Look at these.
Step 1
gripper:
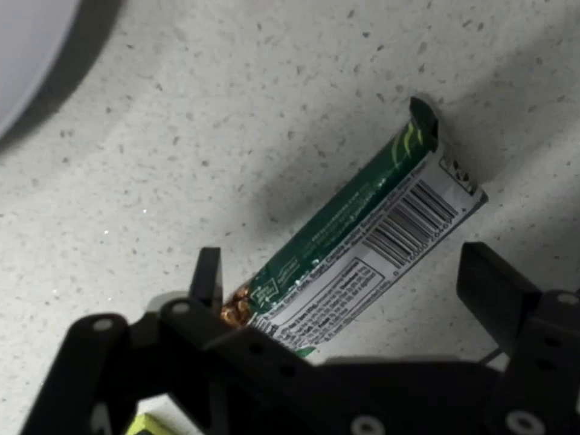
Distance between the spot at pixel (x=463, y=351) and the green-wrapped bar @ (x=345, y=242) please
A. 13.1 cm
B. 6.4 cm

A

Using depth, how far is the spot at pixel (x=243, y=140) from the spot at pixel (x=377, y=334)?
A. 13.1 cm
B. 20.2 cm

A

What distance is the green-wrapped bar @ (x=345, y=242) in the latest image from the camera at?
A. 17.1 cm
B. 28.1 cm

A

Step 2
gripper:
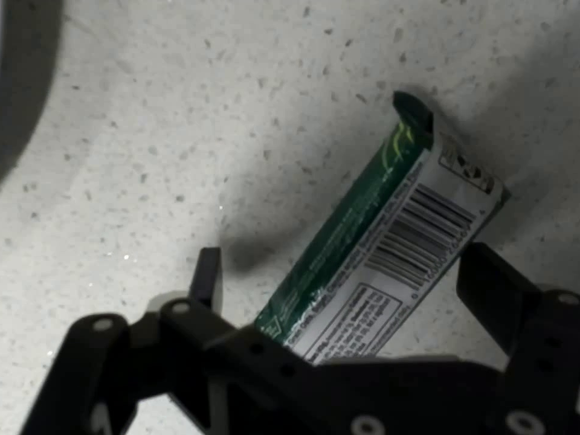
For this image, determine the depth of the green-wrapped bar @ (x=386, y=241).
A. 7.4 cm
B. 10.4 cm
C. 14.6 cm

C

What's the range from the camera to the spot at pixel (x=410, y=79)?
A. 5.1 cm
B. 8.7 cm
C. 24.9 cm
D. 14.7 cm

D

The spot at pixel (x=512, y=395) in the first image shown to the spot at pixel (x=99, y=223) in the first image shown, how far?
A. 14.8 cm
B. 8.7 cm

A

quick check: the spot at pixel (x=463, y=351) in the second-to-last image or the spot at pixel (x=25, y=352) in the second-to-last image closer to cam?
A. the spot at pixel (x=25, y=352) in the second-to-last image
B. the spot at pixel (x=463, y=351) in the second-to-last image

A

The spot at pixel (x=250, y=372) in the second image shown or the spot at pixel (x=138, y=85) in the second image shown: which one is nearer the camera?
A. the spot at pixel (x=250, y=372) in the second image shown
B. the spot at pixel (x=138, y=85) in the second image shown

A

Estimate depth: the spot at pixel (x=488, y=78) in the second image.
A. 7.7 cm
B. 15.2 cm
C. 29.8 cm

B

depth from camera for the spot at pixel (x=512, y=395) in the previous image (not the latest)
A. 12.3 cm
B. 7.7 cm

B

